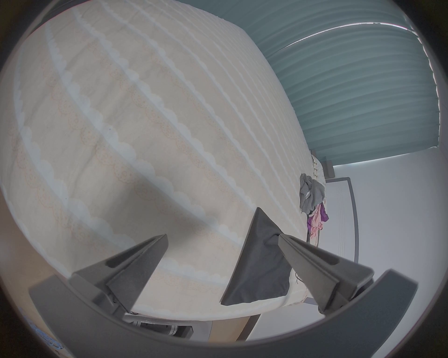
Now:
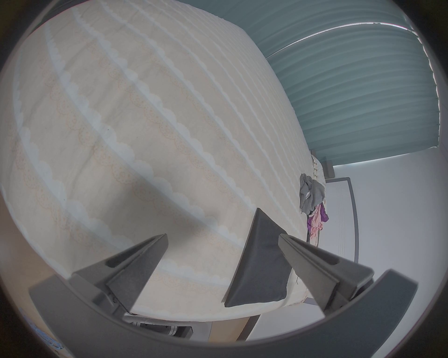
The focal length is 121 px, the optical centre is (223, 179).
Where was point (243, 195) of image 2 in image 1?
[243, 194]
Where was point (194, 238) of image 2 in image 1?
[195, 237]
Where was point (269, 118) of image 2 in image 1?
[269, 118]
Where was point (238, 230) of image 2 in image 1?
[238, 230]
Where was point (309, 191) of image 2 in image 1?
[309, 191]
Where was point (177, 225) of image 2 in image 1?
[178, 224]
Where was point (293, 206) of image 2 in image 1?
[293, 206]
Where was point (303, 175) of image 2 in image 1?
[303, 174]
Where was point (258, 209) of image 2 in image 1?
[258, 208]
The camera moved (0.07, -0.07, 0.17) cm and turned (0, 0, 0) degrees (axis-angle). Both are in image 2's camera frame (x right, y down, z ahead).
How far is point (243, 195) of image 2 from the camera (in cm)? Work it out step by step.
In image 1: (243, 194)
Lens distortion: small
Without the rotation = (243, 194) rotated by (0, 0, 0) degrees = (243, 194)
Disparity in y = 194 − 195 = -1 px, too small to triangulate
Depth ≈ 23.1 cm
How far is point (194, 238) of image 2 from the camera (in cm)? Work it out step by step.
In image 1: (195, 237)
Lens distortion: too large to triangulate
Depth ≈ 15.0 cm
